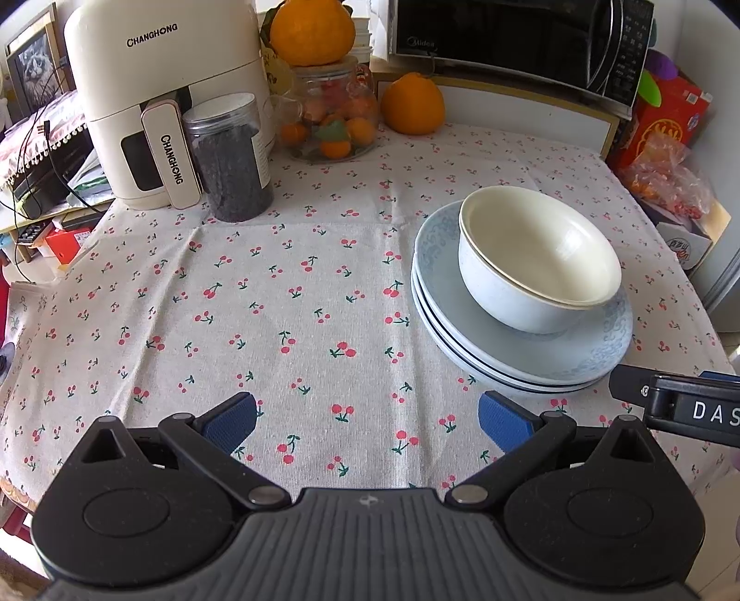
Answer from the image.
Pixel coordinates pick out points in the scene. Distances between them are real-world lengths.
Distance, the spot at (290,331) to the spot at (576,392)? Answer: 21.1 cm
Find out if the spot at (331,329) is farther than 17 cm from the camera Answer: yes
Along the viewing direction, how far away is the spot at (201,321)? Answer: 24.6 cm
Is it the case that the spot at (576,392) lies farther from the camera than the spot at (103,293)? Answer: no
